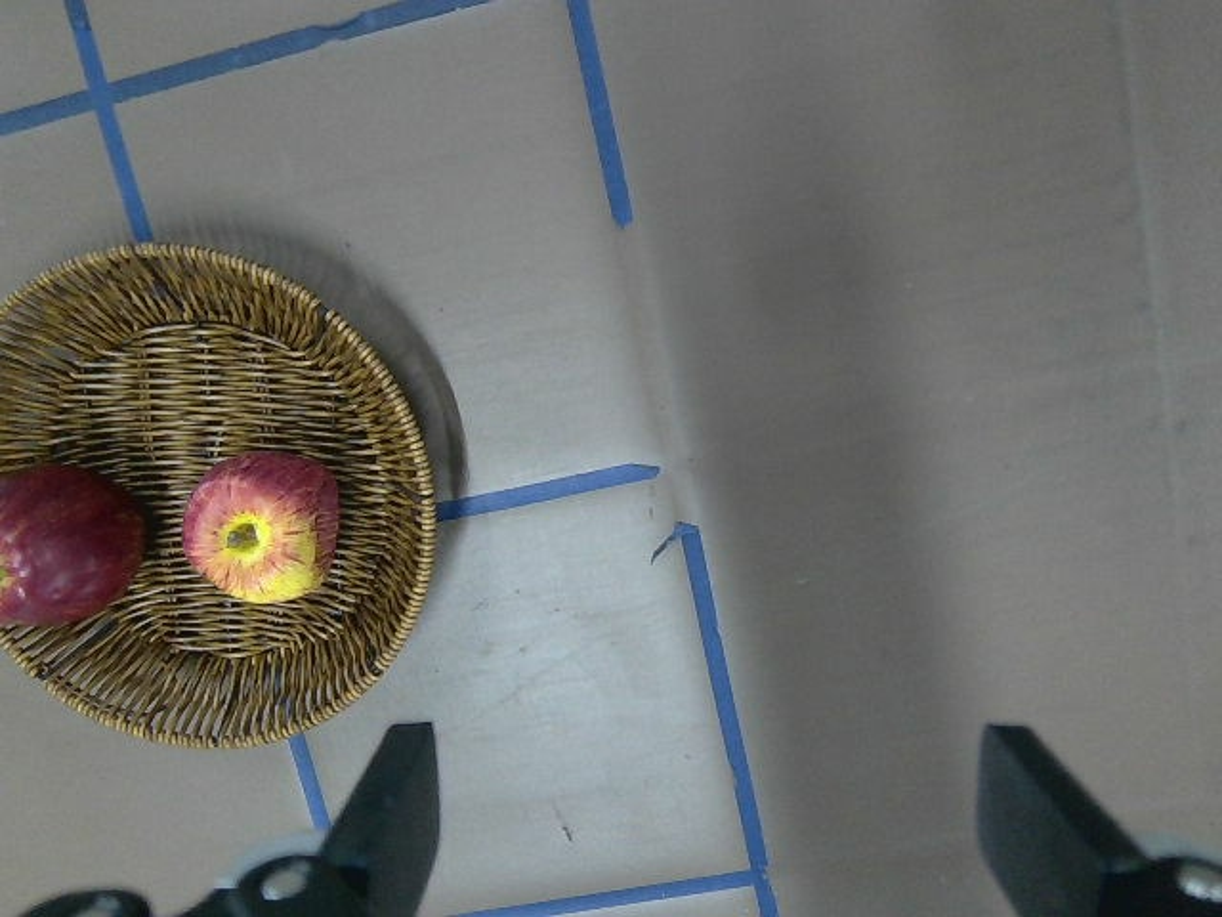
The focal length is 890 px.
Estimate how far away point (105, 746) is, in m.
0.51
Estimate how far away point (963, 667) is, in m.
0.47
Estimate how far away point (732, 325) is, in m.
0.44
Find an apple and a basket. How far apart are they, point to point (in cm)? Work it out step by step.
Apple: at (260, 520), depth ≈ 40.1 cm
Basket: at (155, 362), depth ≈ 45.2 cm
Offset in the image plane ≈ 10.7 cm
Depth offset = 45.2 − 40.1 = 5.1 cm
Straight-line distance = √(offset in the image plane² + depth offset²) = √(10.7² + 5.1²) = 11.9 cm
